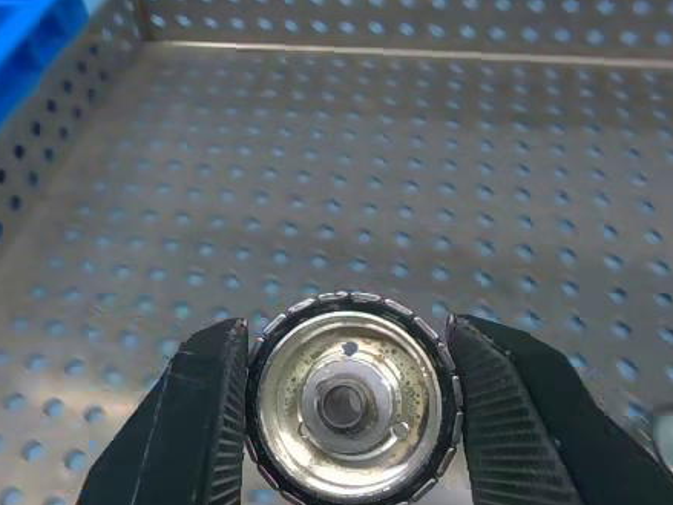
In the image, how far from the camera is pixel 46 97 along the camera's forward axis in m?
0.253

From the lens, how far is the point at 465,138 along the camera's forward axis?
284 mm

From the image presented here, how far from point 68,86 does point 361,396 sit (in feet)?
0.772

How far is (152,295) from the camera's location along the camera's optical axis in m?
0.225

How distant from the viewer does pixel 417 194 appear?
0.857ft

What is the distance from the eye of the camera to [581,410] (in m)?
0.072

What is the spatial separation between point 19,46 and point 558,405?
0.247 meters

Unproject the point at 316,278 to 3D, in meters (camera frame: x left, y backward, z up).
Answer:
(0.008, -0.232, -0.010)

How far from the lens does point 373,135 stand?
0.939 ft

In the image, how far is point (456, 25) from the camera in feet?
1.035

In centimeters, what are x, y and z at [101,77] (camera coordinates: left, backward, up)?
(11.9, -29.7, 8.9)

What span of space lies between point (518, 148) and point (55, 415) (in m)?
0.222

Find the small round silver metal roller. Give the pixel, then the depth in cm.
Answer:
[353, 407], 9.8 cm

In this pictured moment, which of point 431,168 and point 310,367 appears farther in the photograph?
point 431,168

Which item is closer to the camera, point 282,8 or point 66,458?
point 66,458

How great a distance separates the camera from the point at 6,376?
19.9cm

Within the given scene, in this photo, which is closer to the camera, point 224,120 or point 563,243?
point 563,243

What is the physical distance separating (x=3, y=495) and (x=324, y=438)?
133 millimetres
